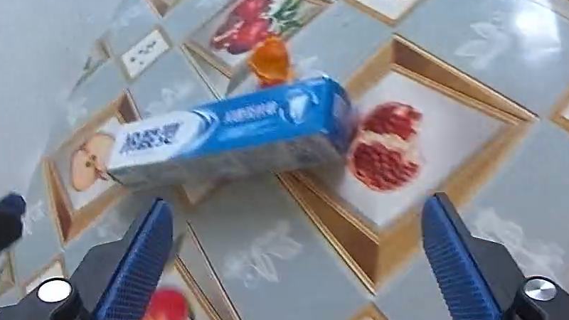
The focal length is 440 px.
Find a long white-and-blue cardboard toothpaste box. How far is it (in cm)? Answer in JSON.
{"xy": [294, 125], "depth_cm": 26.5}
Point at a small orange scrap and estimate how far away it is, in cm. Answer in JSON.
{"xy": [270, 65], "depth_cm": 33.9}
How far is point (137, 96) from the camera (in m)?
0.439
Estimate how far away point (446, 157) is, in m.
0.241
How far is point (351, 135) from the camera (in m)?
0.285
